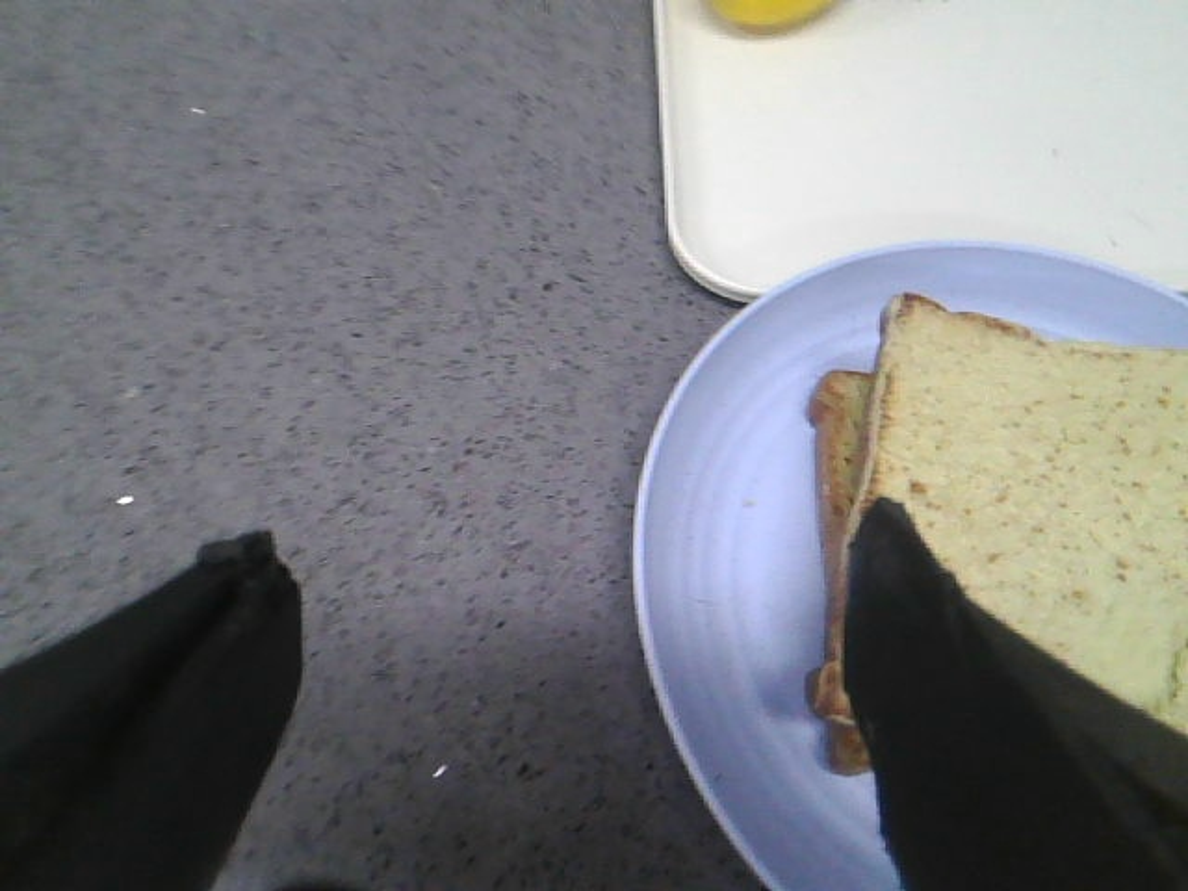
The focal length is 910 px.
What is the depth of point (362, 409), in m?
0.30
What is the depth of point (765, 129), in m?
0.37
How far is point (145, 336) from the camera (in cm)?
31.1
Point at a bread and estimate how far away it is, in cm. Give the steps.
Location: (843, 390)
Edges: (837, 771), (841, 372)
Size in pixels = √((841 − 837)² + (771 − 372)²) = 399 px
Real size ≈ 11.6 cm
Distance = focal length × real size ÷ size in pixels = 910 × 11.6 ÷ 399 = 26.5 cm
